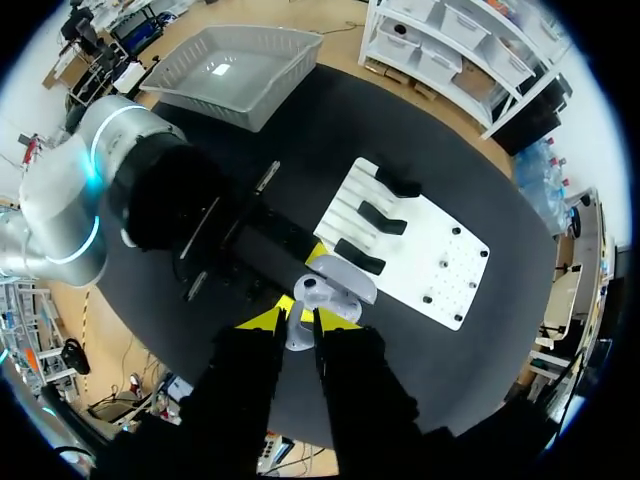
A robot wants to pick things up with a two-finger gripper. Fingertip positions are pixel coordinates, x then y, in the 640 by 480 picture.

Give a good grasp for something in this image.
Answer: [[370, 234], [383, 208]]

